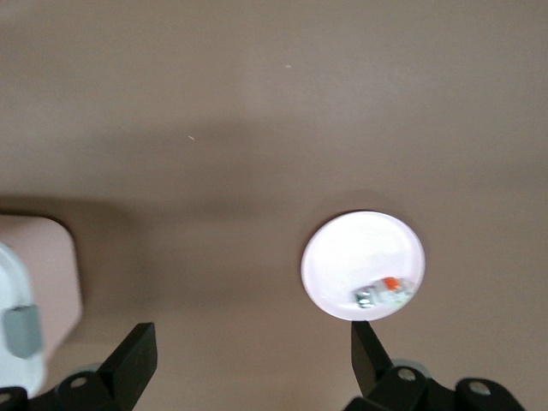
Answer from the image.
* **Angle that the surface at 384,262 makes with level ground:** 1°
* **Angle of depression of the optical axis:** 75°
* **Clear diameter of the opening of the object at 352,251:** 17.6 cm
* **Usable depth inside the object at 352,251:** 1.2 cm
